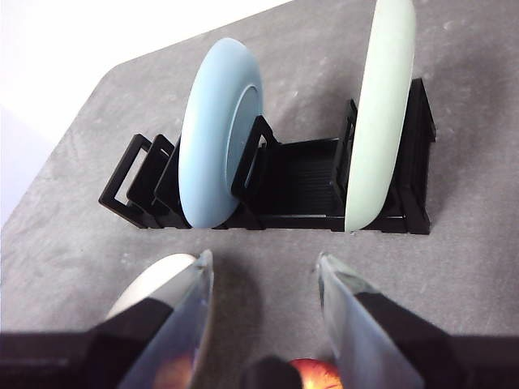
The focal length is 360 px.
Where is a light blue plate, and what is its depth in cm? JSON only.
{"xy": [220, 133], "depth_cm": 31.6}
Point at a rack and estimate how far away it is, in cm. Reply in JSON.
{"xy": [300, 174], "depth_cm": 44.5}
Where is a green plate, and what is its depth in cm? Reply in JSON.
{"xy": [378, 105], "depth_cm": 21.8}
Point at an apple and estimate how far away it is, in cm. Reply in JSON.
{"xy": [312, 372], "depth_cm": 25.6}
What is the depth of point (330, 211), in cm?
37.1
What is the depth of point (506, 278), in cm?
28.4
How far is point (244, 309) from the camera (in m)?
0.384
